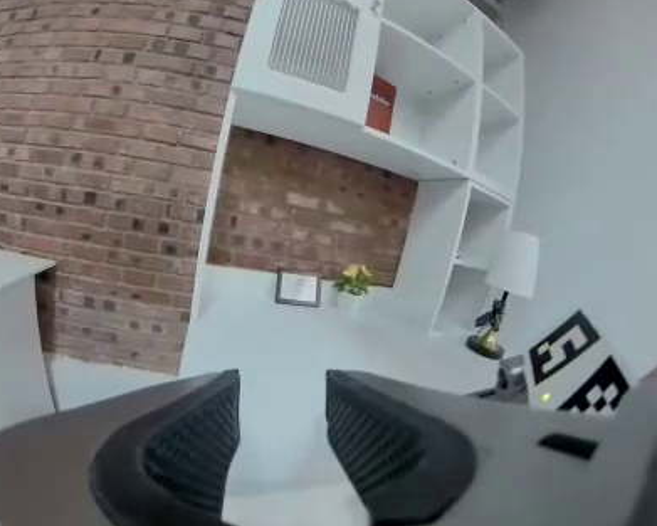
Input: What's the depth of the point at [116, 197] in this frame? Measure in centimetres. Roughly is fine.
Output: About 60 centimetres.
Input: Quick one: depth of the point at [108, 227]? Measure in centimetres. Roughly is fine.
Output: Its depth is about 61 centimetres.
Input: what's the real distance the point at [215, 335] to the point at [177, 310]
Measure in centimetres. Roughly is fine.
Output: The distance is about 38 centimetres.
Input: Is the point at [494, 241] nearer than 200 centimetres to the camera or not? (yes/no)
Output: Yes
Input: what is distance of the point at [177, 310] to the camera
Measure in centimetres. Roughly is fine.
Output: It's 77 centimetres away.
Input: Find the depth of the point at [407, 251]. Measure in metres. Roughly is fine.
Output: 0.96 metres.
